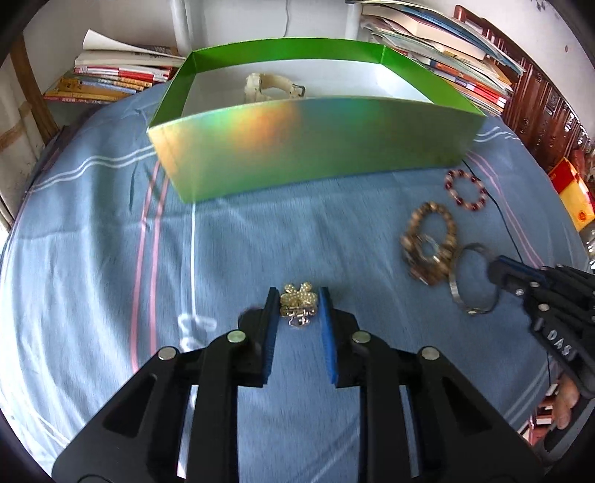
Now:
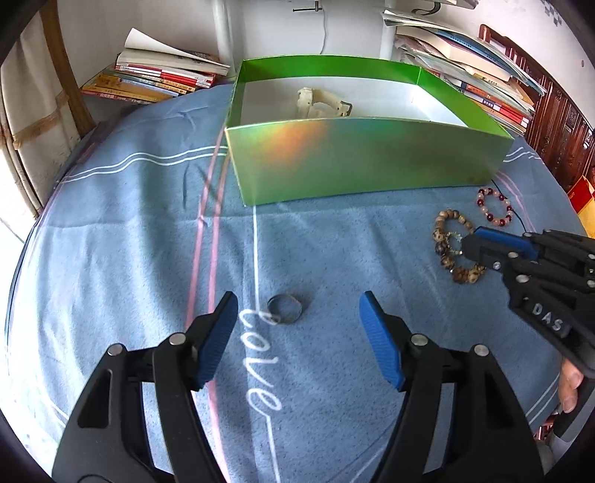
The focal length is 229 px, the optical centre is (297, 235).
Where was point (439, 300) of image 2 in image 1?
[396, 298]
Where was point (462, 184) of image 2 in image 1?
[427, 166]
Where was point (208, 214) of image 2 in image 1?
[151, 216]
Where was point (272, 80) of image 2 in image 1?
[224, 69]
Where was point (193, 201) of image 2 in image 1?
[138, 204]
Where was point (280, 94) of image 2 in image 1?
[230, 82]
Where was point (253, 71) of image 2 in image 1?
[203, 62]
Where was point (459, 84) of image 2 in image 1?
[428, 62]
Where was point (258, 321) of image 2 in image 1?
[195, 326]
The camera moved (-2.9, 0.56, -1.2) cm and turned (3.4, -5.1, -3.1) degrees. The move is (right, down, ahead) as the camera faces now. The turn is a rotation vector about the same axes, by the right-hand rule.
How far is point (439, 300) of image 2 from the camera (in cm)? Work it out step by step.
Match in image 1: (396, 298)
Lens distortion: too large to triangulate
Depth ≈ 13.6 cm
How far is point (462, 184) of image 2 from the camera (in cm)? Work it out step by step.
Match in image 1: (427, 166)
Lens distortion: too large to triangulate
Depth ≈ 19.4 cm
